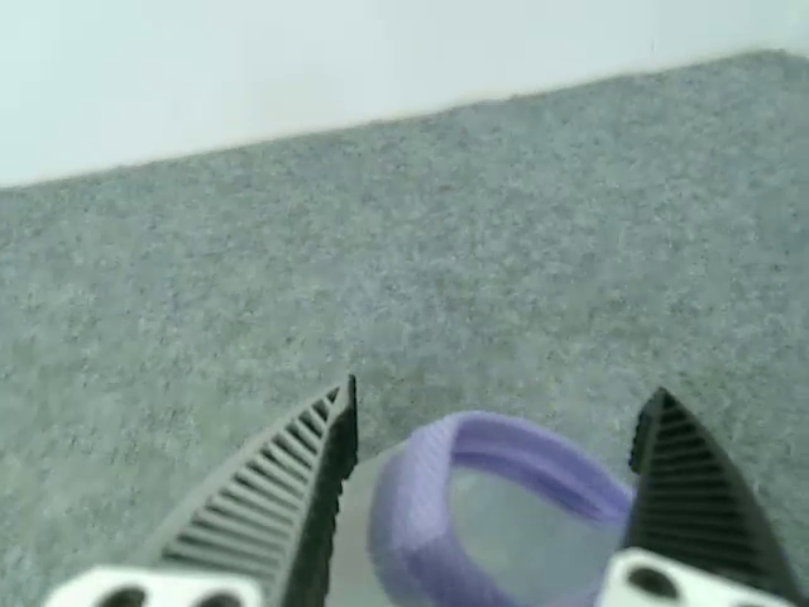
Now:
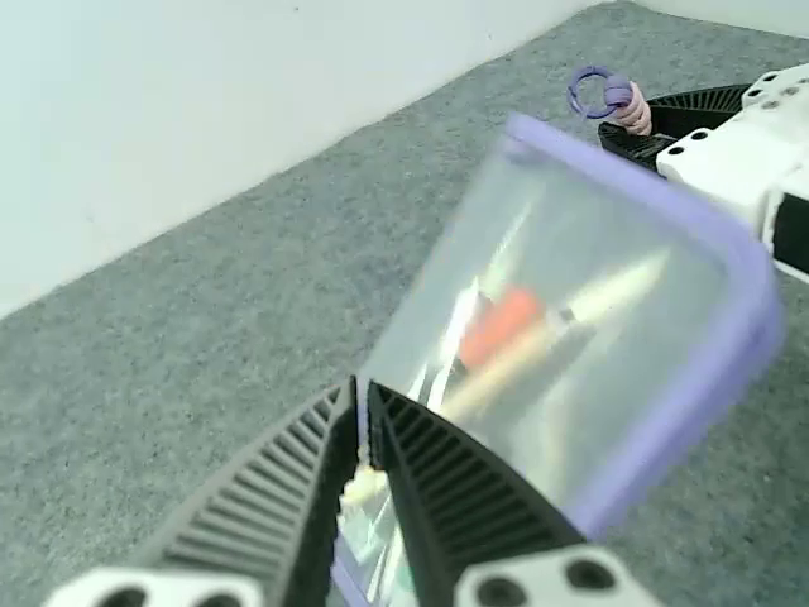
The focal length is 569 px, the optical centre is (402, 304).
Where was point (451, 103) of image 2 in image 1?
[584, 110]
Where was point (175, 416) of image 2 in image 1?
[203, 376]
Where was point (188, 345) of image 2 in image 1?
[237, 297]
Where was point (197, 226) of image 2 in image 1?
[280, 152]
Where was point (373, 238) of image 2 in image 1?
[456, 247]
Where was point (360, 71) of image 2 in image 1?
[508, 44]
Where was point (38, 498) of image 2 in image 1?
[46, 414]
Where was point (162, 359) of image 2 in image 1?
[206, 302]
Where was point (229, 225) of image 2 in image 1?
[312, 165]
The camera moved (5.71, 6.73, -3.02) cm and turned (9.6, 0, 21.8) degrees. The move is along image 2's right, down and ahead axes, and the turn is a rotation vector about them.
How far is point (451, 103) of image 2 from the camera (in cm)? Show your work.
In image 1: (584, 110)
Lens distortion: small
With the camera's turn undone = (584, 110) rotated by (-9.6, 0, -21.8) degrees = (512, 159)
Shift in x = 512 - 451 = 61 px
Pixels from centre = 512 - 402 = 110 px
Depth = (focal length * move right - pixels from centre * move ahead) / shift = (569 * 5.71 - 110 * (-3.02)) / 61 = (3248.99 - (-332.2)) / 61 = 3581.19 / 61 = 58.7 cm
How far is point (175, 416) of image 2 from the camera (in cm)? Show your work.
In image 1: (203, 376)
Lens distortion: small
With the camera's turn undone = (203, 376) rotated by (-9.6, 0, -21.8) degrees = (255, 547)
Shift in y = 547 - 416 = 131 px
Pixels from centre = 547 - 304 = 243 px
Depth = (focal length * move down - pixels from centre * move ahead) / shift = (569 * 6.73 - 243 * (-3.02)) / 131 = (3829.37 - (-733.86)) / 131 = 4563.23 / 131 = 34.8 cm
